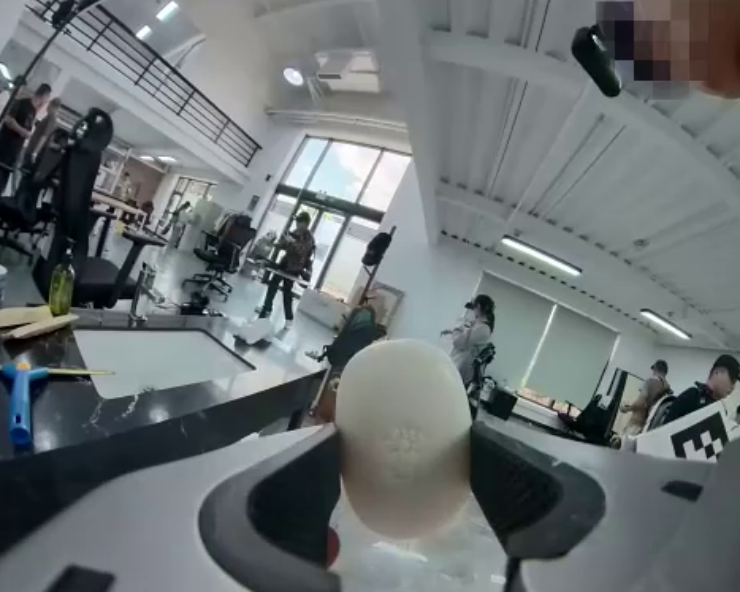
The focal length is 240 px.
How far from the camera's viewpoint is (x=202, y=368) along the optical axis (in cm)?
55.9

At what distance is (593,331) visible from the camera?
3.849 metres

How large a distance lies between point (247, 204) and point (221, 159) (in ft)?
4.675

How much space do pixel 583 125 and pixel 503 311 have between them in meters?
3.855

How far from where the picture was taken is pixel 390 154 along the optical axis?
570.2 centimetres

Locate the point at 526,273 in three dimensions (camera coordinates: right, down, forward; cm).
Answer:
(320.1, -51.3, 429.2)

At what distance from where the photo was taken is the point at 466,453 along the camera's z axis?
0.259ft

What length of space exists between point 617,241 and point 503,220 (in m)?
1.442

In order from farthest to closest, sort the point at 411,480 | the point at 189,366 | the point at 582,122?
1. the point at 582,122
2. the point at 189,366
3. the point at 411,480

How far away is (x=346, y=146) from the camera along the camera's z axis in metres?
6.075

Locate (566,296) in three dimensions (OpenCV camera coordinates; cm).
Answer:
(405.3, -3.4, 400.6)

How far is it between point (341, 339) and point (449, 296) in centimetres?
358.1

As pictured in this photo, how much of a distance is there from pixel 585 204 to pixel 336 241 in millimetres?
4930

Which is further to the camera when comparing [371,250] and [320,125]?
[320,125]

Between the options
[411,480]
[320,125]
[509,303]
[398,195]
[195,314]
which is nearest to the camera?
[411,480]

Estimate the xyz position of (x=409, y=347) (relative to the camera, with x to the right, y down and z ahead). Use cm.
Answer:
(1.5, 2.0, 9.1)

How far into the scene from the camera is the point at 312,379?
32.94 inches

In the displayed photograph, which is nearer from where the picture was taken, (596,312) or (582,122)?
(582,122)

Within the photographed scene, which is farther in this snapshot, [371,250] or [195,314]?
[195,314]

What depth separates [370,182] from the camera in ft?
18.792

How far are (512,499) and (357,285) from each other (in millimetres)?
5051

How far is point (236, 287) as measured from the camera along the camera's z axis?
4.254 m

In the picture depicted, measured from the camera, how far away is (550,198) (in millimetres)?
2051
